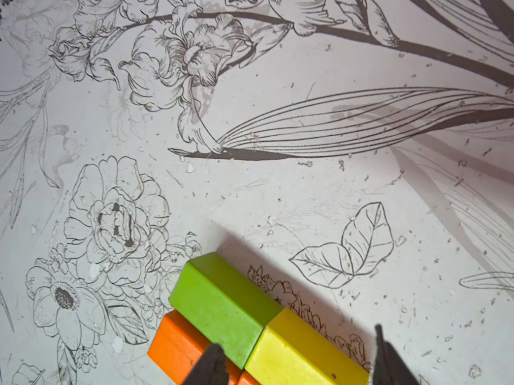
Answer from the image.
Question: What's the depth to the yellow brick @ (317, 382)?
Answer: 17.2 cm

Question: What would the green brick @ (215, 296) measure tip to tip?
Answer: 5.9 cm

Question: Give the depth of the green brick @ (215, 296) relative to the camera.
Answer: 19.5 cm

